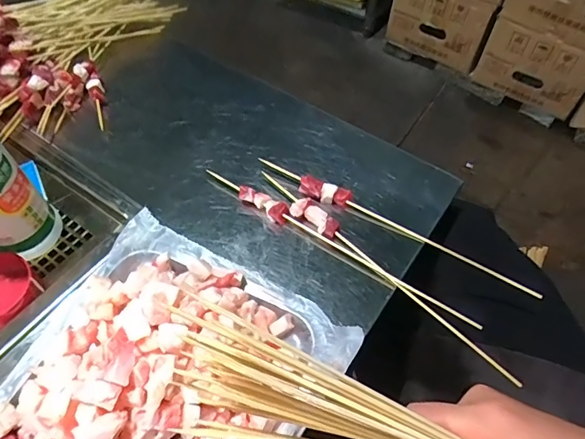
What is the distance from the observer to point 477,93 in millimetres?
1395

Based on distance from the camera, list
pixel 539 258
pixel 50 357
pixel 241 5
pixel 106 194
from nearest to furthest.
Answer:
pixel 50 357, pixel 106 194, pixel 539 258, pixel 241 5

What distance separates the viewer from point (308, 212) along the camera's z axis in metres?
0.426

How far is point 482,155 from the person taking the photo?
1.467m

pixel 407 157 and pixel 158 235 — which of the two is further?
pixel 407 157

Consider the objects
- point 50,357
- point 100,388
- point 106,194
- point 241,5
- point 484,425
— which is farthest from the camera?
point 241,5

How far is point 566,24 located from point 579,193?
1.527 ft

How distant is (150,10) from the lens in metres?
0.595

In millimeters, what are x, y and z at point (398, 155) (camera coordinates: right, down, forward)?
(117, -71, 483)

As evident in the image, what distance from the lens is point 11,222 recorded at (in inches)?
14.82

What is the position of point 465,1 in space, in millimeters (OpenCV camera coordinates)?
(505, -635, 1279)

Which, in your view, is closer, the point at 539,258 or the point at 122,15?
the point at 122,15

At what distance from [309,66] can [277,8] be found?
0.337 m

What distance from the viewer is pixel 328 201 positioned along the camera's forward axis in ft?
1.454

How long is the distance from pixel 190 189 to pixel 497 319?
1.089 ft

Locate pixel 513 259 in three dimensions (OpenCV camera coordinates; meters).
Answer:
(0.237, 0.043, 0.471)

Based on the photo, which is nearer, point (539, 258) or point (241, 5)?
point (539, 258)

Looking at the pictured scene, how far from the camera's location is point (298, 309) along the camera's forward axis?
0.363 meters

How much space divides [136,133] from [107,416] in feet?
1.066

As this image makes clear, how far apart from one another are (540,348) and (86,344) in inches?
15.39

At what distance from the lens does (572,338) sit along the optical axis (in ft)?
1.365

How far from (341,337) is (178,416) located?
0.435 feet

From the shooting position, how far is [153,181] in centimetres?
45.8
